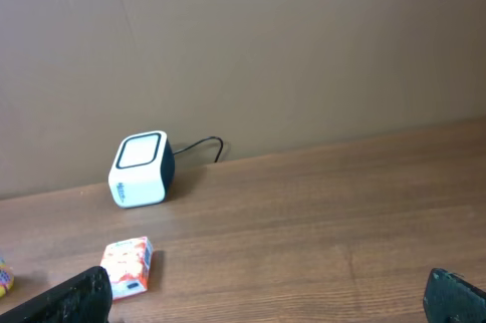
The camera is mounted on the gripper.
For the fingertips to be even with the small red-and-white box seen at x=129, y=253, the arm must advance 23.0 cm.
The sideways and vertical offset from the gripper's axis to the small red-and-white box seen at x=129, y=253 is 16.5 cm left and 18.3 cm down.
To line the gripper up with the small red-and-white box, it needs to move 16.5 cm left.
